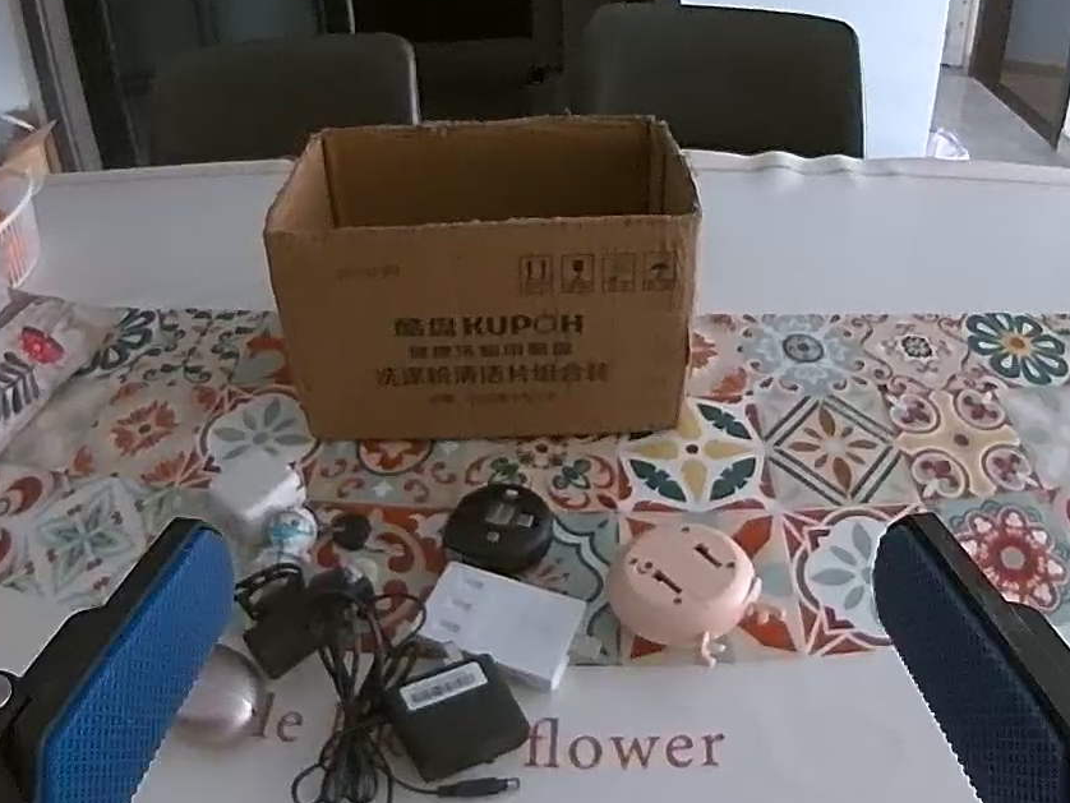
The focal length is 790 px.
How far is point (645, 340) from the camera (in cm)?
43.1
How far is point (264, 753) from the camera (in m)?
0.308
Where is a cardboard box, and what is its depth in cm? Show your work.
Pixel: (464, 280)
Opposite edges: (272, 284), (695, 271)
Size in pixels = √((695 − 272)² + (284 − 271)²) = 423 px
Real size ≈ 22.4 cm
Distance from the camera = focal length × real size / size in pixels = 790 × 22.4 / 423 = 41.8 cm
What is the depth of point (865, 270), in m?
0.634
